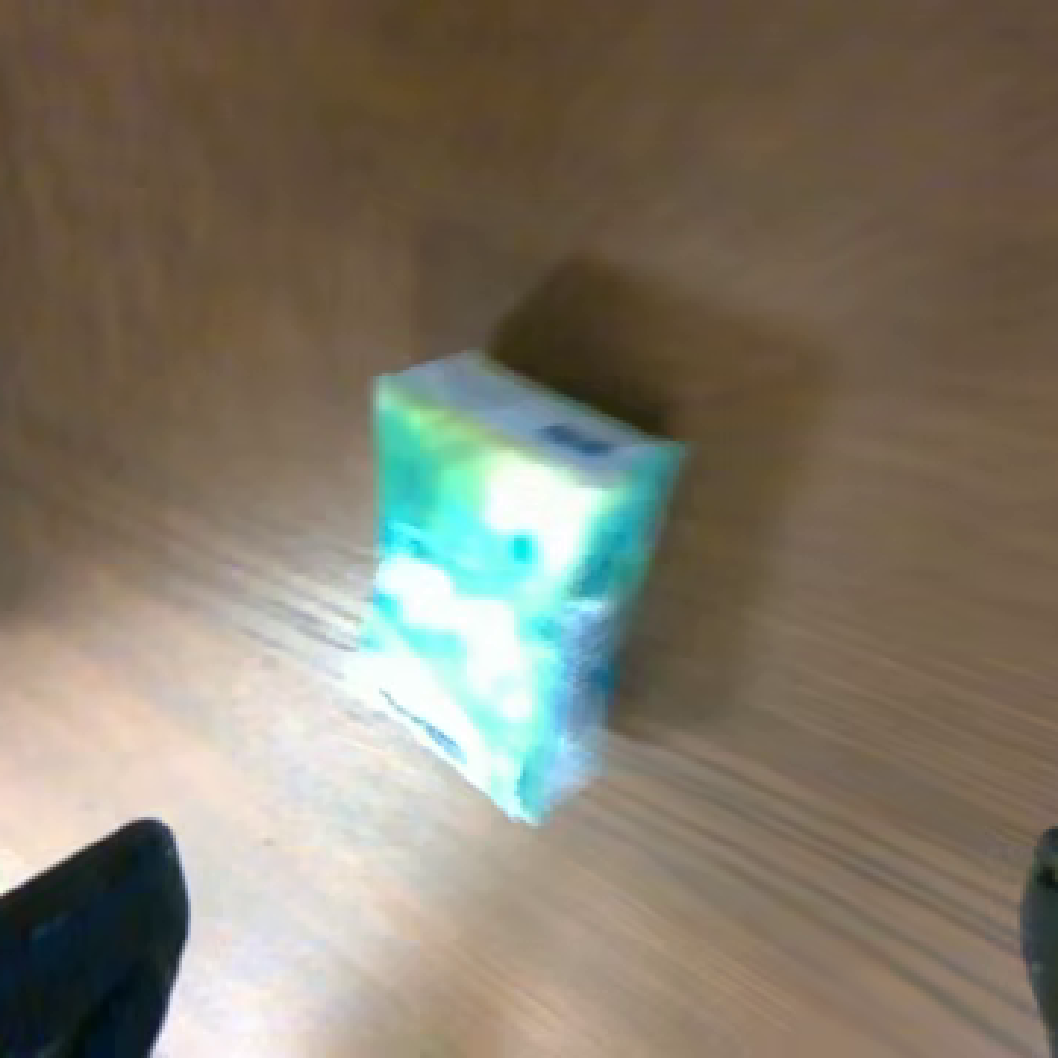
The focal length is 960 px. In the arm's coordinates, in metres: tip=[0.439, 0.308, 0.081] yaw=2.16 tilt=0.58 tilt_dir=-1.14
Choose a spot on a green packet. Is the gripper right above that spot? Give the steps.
Green packet: at (527, 483)
Where the gripper would land: (871, 596)
Error right in the picture ≈ -0.047 m
Error up in the picture ≈ 0.020 m
Picture right, in the arm's axes = (cos(yaw), sin(yaw)) = (cos(2.16), sin(2.16)) = (-0.556, 0.831)
Picture up, in the arm's axes = (-sin(yaw), cos(yaw)) = (-0.831, -0.556)
Move = error right × picture right + error up × picture up = -0.047 × (-0.556, 0.831) + 0.020 × (-0.831, -0.556) = (0.010, -0.050) m
Goal = tip + move = (0.439, 0.308) + (0.010, -0.050) = (0.449, 0.258) m
Distance to move = √(0.010² + (-0.050)²) = 0.051 m
Lined up (within 0.02 m)? 0.051 ≥ 0.02, so no
